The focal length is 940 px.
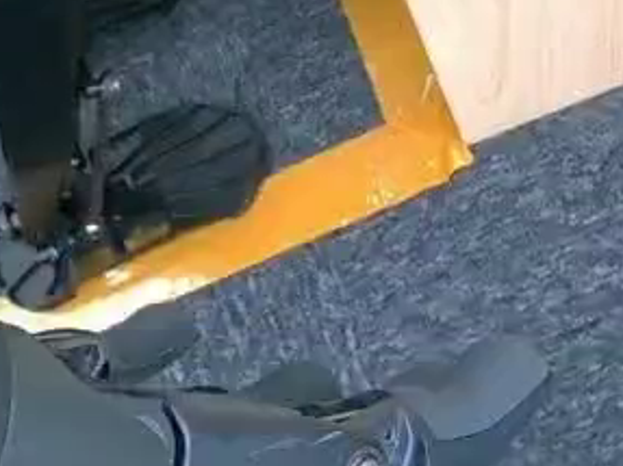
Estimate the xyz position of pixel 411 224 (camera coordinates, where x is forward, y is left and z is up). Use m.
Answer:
(0.784, -0.082, 0.009)

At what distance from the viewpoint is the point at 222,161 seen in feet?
2.698

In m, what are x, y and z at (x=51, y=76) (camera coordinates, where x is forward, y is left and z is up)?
(0.528, 0.149, 0.090)

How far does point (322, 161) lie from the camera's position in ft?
2.676

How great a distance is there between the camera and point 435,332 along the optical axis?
2.504 ft

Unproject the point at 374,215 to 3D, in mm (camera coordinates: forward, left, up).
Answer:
(793, -52, 16)

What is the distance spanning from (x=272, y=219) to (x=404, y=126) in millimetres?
139

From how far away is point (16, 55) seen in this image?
1.618ft

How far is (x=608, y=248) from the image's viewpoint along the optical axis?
742mm

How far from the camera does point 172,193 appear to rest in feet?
2.700

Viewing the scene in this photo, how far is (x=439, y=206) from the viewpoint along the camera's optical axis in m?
0.781

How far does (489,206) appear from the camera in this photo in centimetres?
77.1

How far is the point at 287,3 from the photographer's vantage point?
85.5 cm
